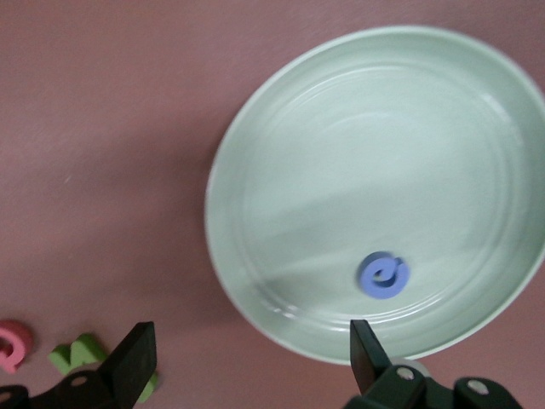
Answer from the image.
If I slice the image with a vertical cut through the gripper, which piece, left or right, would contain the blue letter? Right.
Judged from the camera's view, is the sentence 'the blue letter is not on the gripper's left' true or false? True.
